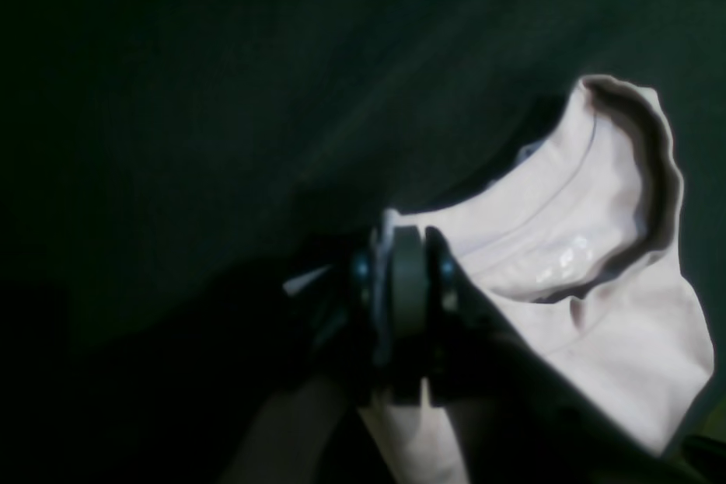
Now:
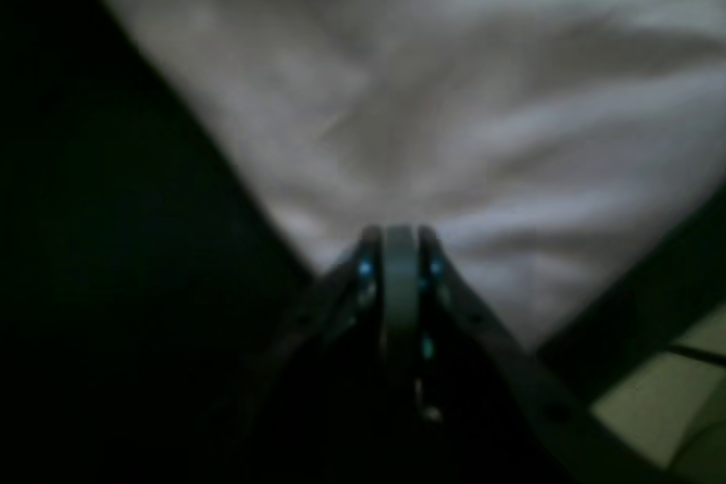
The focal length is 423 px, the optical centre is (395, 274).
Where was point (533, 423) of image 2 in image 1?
on the gripper
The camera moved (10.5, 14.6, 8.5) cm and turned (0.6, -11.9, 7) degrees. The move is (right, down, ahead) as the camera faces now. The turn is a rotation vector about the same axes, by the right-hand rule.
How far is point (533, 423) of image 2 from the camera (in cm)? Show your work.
Same point in image 1: it moves with the camera, so can't triangulate
Estimated depth ≈ 6.2 cm
